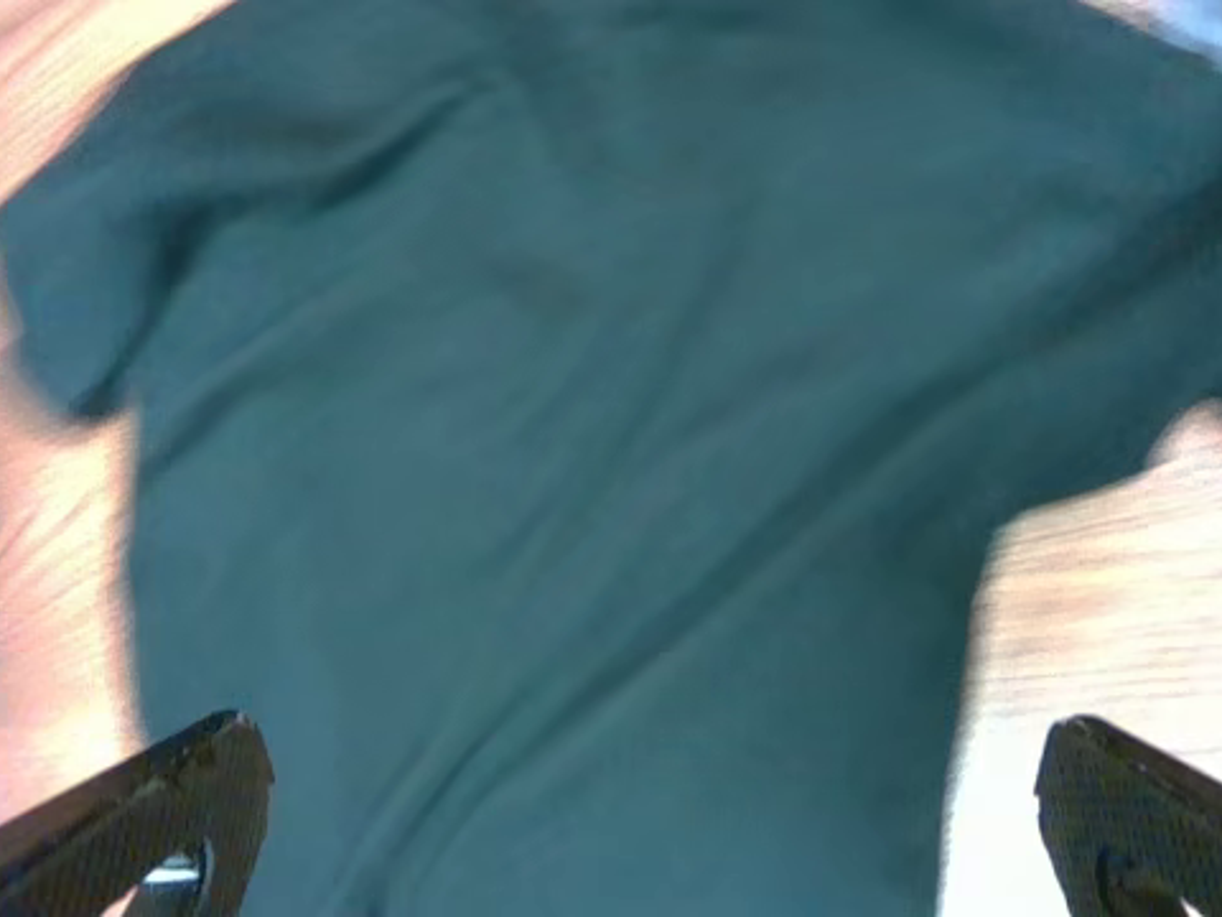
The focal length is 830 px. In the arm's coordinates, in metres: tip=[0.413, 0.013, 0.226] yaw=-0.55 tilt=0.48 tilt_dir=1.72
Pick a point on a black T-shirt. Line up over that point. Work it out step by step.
Black T-shirt: pixel (617, 309)
Spot straight below the gripper: (852, 511)
Offset right in the image ≈ -0.096 m
Offset up in the image ≈ 0.078 m
Image right, in the arm's axes = (cos(yaw), sin(yaw)) = (cos(-0.55), sin(-0.55)) = (0.853, -0.523)
Image up, in the arm's axes = (-sin(yaw), cos(yaw)) = (0.523, 0.853)
Move = offset right · image right + offset up · image up = -0.096 · (0.853, -0.523) + 0.078 · (0.523, 0.853) = (-0.041, 0.117) m
Target = tip + move = (0.413, 0.013) + (-0.041, 0.117) = (0.372, 0.130) m
Distance to move = √((-0.041)² + 0.117²) = 0.124 m
Lined up to begin with (within 0.02 m)? 0.124 ≥ 0.02, so no
